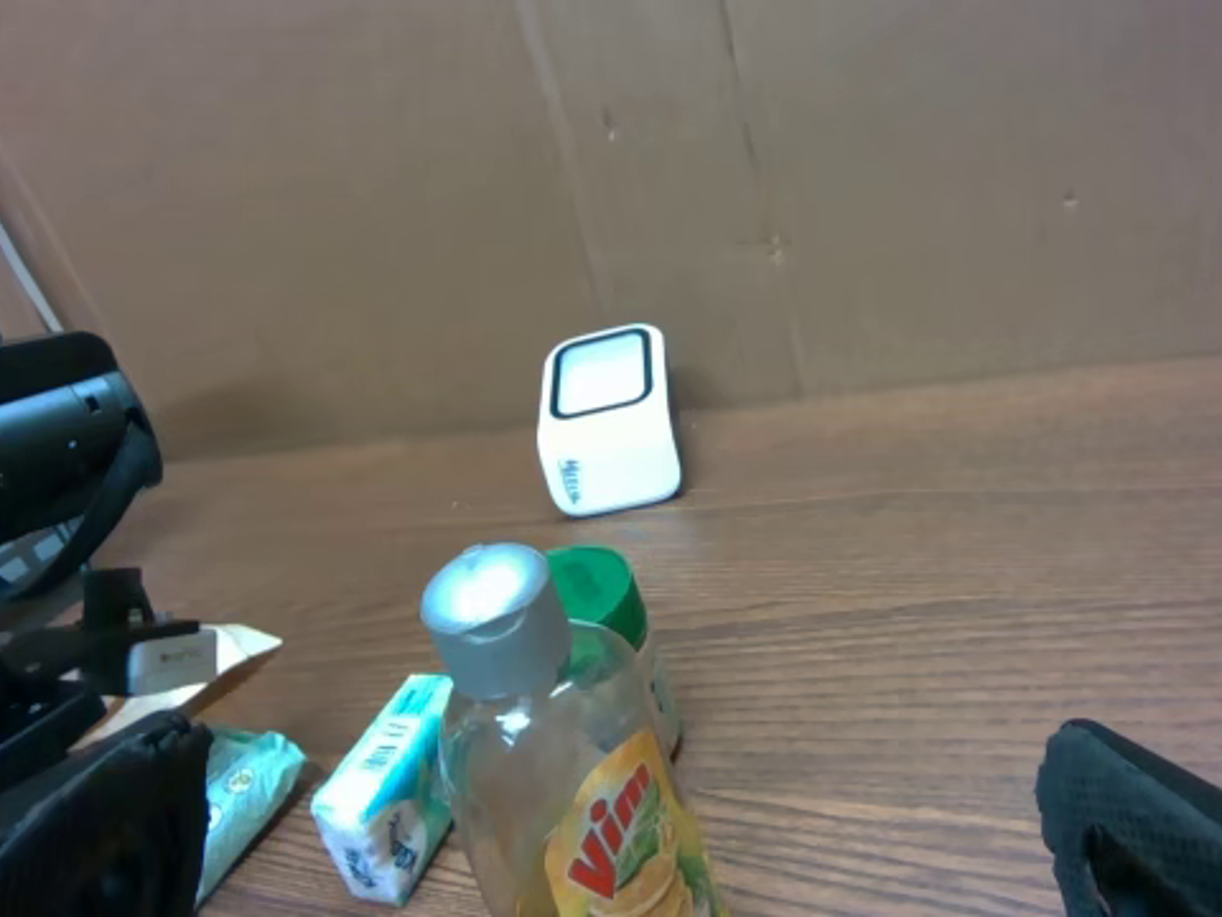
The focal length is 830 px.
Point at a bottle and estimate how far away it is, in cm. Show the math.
Position in the image: (579, 829)
Opposite edges: (445, 788), (650, 712)
Size in pixels = √((650 - 445)² + (788 - 712)²) = 219 px
True size ≈ 5.3 cm
Depth = focal length × true size / size in pixels = 830 × 5.3 / 219 = 20.1 cm
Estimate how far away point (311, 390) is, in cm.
83.4
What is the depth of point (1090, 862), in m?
0.086
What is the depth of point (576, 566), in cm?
33.6
